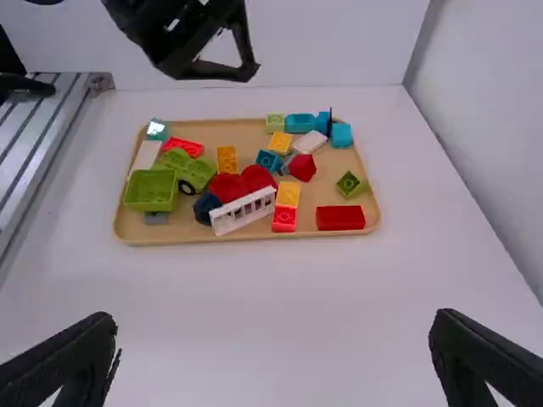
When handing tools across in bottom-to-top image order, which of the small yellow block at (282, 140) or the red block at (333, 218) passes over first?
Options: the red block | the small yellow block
the red block
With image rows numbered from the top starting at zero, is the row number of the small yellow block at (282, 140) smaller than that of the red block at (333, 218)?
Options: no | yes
yes
